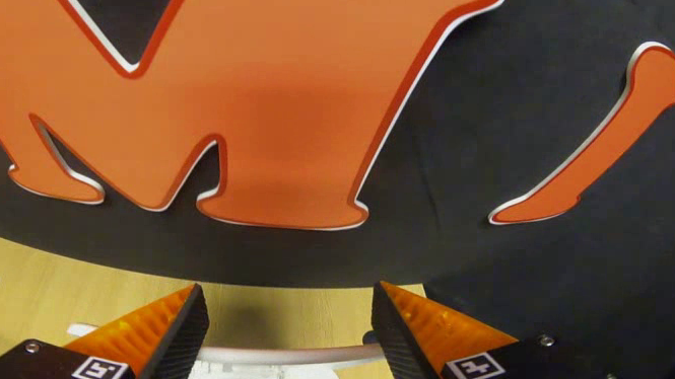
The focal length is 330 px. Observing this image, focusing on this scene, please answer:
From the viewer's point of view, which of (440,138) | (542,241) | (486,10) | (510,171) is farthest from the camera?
(542,241)

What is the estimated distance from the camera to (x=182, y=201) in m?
0.241

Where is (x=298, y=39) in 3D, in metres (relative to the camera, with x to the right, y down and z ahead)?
(-0.015, -0.075, 0.128)

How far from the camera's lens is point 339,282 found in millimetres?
513

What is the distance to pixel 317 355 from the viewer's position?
5.70 inches

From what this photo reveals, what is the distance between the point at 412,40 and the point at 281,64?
0.064 m

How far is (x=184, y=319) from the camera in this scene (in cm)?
11.1

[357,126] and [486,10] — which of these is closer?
[486,10]

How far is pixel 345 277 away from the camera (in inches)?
18.85

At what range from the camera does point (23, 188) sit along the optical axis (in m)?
0.213

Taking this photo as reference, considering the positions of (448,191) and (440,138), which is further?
(448,191)

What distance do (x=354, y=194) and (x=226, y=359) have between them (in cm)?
15.7

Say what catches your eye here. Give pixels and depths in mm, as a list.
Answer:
- lid [292, 355]: 142 mm

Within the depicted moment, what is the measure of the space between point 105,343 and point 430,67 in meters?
0.197

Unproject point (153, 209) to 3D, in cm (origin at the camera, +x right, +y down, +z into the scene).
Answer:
(-15.4, 2.3, 24.6)

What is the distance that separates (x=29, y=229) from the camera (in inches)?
12.81

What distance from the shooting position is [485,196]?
28.5 cm

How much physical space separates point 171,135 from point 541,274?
2.266 feet
